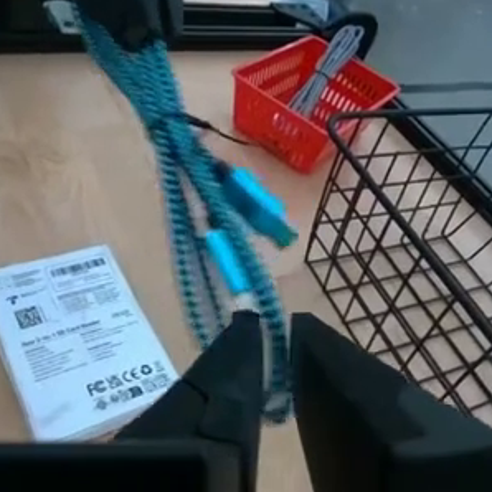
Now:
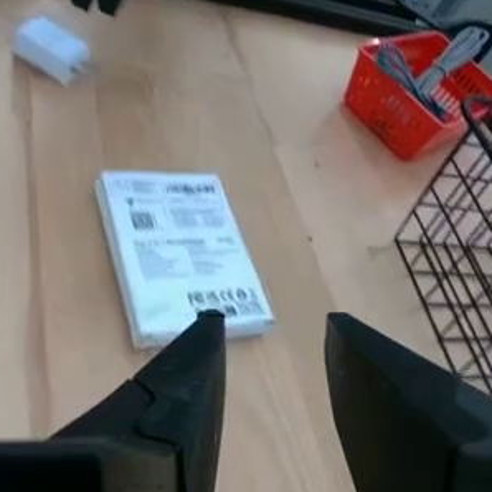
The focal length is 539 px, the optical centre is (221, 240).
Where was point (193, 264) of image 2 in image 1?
[90, 350]
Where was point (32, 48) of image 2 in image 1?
out of view
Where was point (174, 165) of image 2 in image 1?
[62, 244]
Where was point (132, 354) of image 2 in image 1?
hidden
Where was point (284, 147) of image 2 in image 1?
hidden
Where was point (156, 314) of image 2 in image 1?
[54, 418]
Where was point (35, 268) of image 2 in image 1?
out of view
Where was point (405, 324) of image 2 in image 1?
hidden
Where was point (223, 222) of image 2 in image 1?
[118, 294]
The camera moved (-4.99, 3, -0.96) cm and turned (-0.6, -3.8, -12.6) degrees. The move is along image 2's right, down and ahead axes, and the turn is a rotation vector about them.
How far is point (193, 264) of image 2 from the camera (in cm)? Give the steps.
Same point in image 1: (90, 350)
Lens distortion: small
Without the rotation = (90, 350) rotated by (0.6, 3.8, 12.6) degrees = (107, 316)
Disparity in x = 107 − 193 = -86 px
Pixels from centre = 107 − 221 = -114 px
Depth = (focal length × move right − pixels from centre × move ahead) / disparity = (539 × (-4.99) − (-114) × (-0.96)) / (-86) = (-2689.61 − 109.44) / (-86) = -2799.05 / (-86) = 32.5 cm
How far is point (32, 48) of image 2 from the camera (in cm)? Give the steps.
Same point in image 1: out of view, so can't triangulate
Depth by eye ≈ 38.8 cm
